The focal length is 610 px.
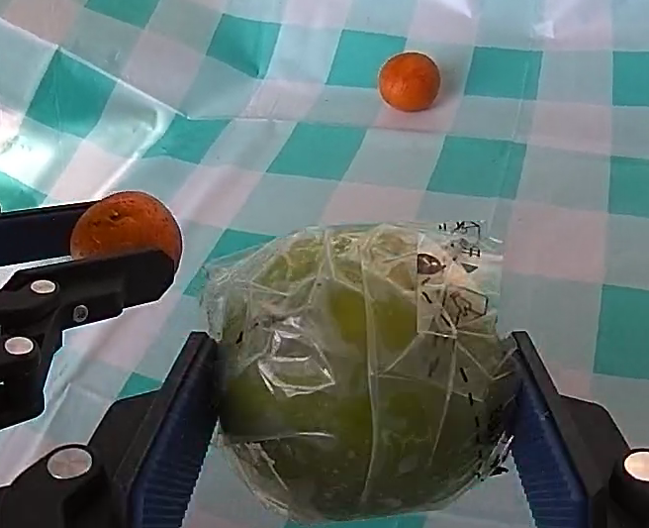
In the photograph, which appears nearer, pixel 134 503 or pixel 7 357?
pixel 134 503

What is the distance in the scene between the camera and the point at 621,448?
8.2cm

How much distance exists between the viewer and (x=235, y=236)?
37.3 centimetres

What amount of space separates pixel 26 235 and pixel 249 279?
11.8 cm

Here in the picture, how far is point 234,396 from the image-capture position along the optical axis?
0.343 ft

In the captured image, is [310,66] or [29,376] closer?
[29,376]

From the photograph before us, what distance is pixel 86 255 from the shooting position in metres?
0.187

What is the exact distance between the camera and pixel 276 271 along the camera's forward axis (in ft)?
0.357

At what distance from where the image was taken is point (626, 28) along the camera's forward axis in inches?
16.09

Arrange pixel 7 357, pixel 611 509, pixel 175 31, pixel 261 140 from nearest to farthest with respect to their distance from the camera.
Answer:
1. pixel 611 509
2. pixel 7 357
3. pixel 261 140
4. pixel 175 31

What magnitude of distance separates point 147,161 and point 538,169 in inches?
11.07

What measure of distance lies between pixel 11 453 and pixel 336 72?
367mm

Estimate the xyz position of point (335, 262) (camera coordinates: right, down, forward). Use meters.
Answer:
(0.002, 0.000, 0.104)

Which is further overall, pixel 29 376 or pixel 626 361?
pixel 626 361

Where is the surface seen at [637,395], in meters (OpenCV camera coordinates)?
(0.141, 0.063, 0.248)

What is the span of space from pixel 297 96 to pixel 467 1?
0.542 feet

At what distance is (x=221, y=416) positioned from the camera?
0.109 meters

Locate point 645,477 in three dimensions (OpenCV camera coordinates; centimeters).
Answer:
(4.3, 3.1, 7.2)

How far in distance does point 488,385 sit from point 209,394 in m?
0.049

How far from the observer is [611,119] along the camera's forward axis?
0.381 meters

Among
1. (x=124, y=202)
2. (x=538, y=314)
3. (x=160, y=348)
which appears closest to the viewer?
(x=124, y=202)

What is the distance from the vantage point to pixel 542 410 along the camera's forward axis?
0.093 m
